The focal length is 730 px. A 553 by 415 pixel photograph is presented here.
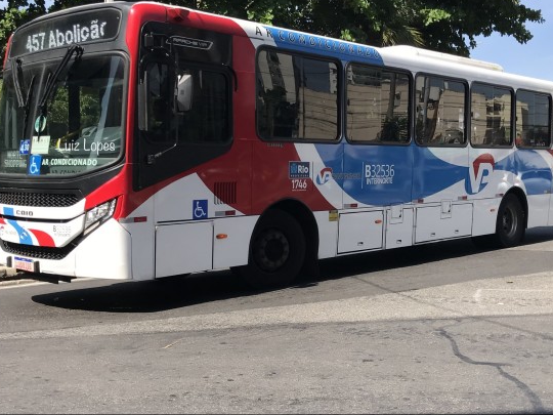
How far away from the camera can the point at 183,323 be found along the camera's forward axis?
7437 mm

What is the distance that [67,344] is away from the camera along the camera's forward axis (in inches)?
257

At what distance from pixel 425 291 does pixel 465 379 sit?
12.6 ft

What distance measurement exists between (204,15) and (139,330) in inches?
143

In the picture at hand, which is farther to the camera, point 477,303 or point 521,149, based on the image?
point 521,149

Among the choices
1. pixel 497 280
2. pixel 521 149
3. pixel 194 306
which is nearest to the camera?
pixel 194 306

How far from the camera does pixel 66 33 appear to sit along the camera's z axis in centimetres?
812

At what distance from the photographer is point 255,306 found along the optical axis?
8246 mm

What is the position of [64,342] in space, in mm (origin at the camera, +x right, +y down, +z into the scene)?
(-1925, 1224, 6602)

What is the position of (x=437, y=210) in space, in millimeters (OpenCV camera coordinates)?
(2632, 50, 11849)

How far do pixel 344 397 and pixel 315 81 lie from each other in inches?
219

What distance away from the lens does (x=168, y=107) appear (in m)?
7.84

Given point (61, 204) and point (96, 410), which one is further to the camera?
point (61, 204)

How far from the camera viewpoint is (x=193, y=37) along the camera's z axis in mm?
8120

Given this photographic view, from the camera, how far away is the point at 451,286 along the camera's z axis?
31.5ft

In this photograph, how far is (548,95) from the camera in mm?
14660

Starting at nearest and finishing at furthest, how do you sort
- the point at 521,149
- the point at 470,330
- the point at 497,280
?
the point at 470,330, the point at 497,280, the point at 521,149

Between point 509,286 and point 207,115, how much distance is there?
179 inches

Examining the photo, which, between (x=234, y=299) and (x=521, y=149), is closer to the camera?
(x=234, y=299)

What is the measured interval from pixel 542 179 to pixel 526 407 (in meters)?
10.7

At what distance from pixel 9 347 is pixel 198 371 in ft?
6.27

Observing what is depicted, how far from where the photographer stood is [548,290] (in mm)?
9214

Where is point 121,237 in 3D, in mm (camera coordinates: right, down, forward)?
(-1579, 302, 7404)
